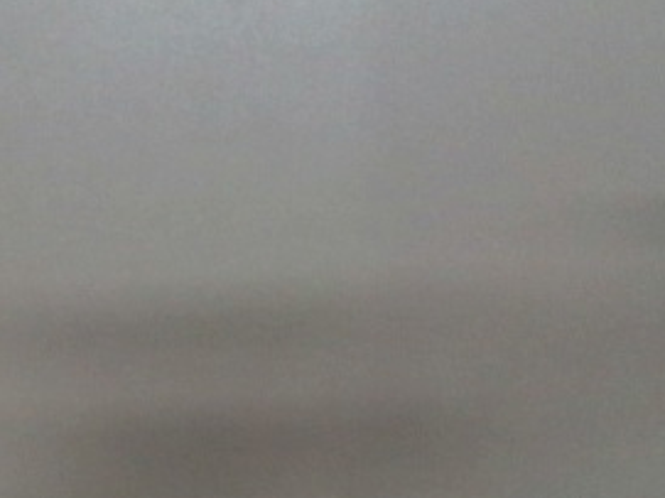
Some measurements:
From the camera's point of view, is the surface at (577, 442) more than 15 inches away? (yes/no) yes
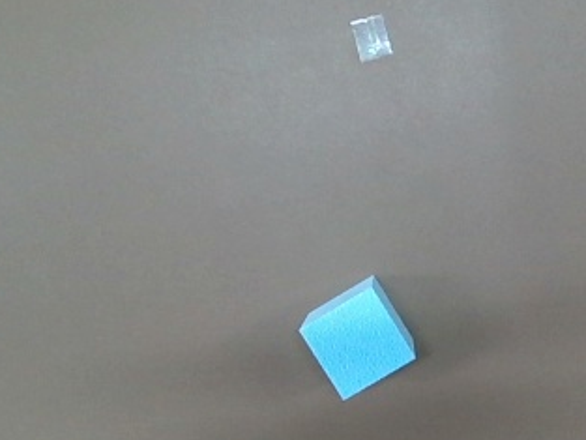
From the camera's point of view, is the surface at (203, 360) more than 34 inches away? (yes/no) no
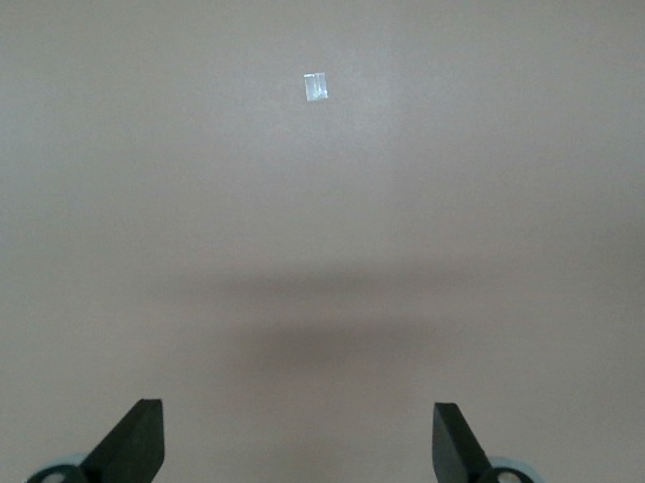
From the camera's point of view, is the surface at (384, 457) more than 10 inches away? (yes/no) yes
